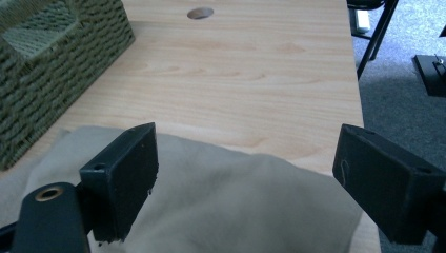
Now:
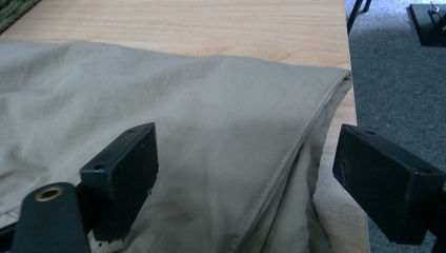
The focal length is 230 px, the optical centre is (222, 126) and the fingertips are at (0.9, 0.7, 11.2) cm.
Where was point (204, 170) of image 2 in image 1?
out of view
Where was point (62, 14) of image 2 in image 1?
[120, 90]
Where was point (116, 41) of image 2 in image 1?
[167, 123]
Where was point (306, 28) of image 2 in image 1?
[329, 124]
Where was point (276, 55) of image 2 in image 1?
[305, 149]
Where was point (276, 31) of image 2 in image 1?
[303, 124]
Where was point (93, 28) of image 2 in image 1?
[147, 107]
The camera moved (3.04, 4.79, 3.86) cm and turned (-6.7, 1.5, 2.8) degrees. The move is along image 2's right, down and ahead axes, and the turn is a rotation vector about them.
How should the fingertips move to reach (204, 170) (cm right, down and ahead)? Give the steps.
Same point in image 1: out of view, so can't triangulate
Estimated depth ≈ 11.5 cm
Right of the camera = (x - centre x) * depth / focal length = (204 - 222) * 11.5 / 230 = -0.9 cm
Down from the camera = (y - centre y) * depth / focal length = (170 - 126) * 11.5 / 230 = 2.2 cm
Offset = (right, down, depth) - fingertips = (-0.9, 2.2, 11.5) - (0.9, 0.7, 11.2) = (-1.8, 1.5, 0.3) cm
Would the fingertips close on that exact spot? maybe
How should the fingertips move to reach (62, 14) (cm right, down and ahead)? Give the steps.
Same point in image 1: (120, 90)
Lens distortion: small
Corrected for the turn = (120, 90) rotated by (6.7, -1.5, -2.8) degrees = (108, 67)
Shift in y = 67 - 14 = 53 px
Pixels from centre = 67 - 126 = -59 px
Depth = (focal length * move down - pixels from centre * move ahead) / shift = (230 * 4.79 - (-59) * 3.86) / 53 = (1101.7 - (-227.74)) / 53 = 1329.44 / 53 = 25.1 cm
Right of the camera ≈ -17.7 cm
Down from the camera ≈ -12.4 cm
Offset = (right, down, depth) - fingertips = (-17.7, -12.4, 25.1) - (0.9, 0.7, 11.2) = (-18.6, -13.1, 13.9) cm
Would the fingertips close on that exact spot? no
